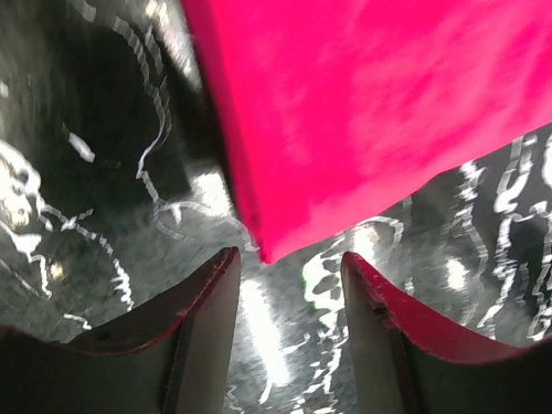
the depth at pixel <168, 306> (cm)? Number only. 9.5
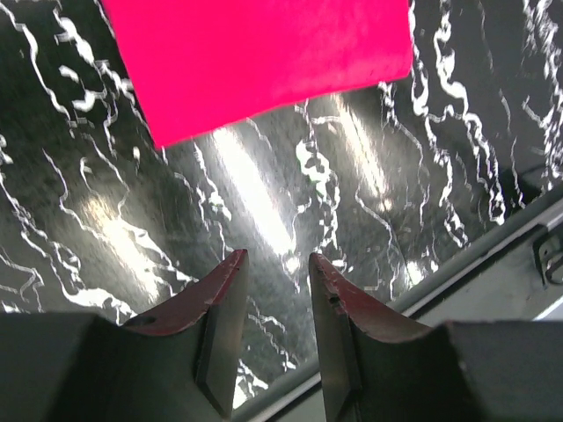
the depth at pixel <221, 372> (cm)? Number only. 9.7
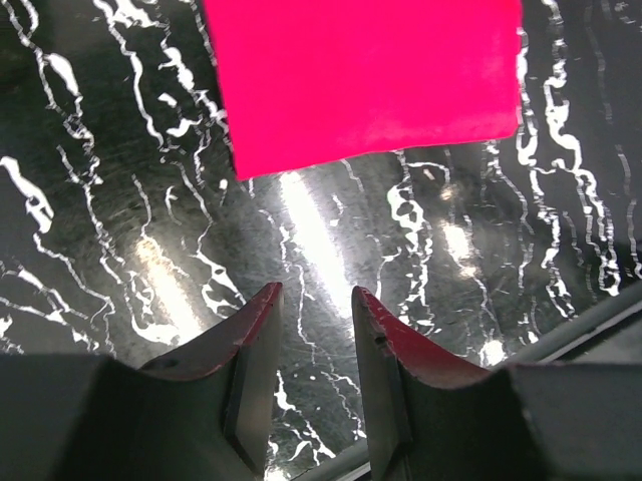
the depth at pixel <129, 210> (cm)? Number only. 27.4
